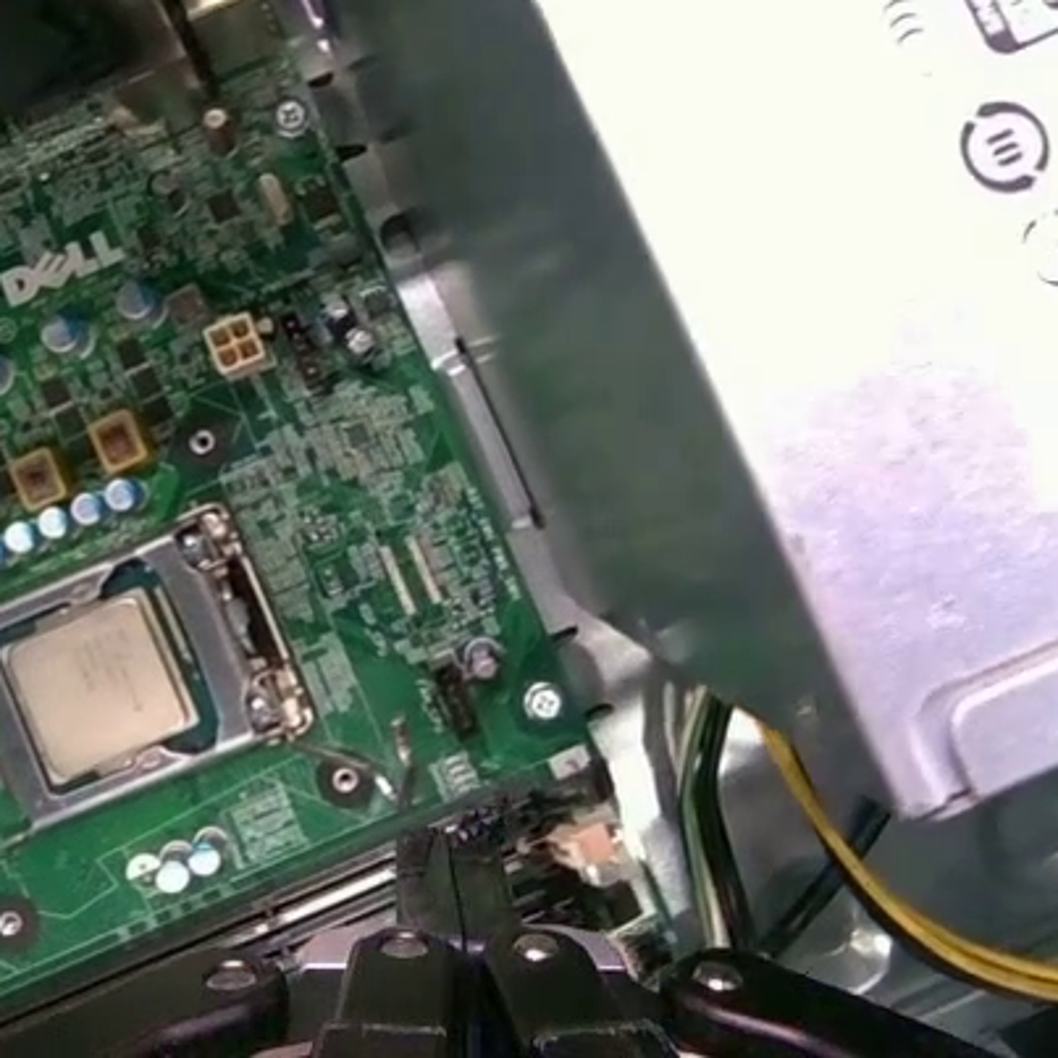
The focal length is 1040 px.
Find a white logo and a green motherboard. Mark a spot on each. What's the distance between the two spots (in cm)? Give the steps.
White logo: pixel (74, 263), depth ~ 22.0 cm
Green motherboard: pixel (108, 578), depth ~ 21.1 cm
Difference across the image ~ 6.6 cm
Depth difference = 22.0 - 21.1 = 0.9 cm
Straight-line distance = sqrt(difference across the image**2 + depth difference**2) = sqrt(6.6**2 + 0.9**2) = 6.7 cm
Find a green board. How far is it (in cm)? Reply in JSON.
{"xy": [329, 452], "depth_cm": 21.6}
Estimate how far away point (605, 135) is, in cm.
7.6
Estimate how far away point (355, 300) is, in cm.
21.8
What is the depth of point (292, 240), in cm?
21.9
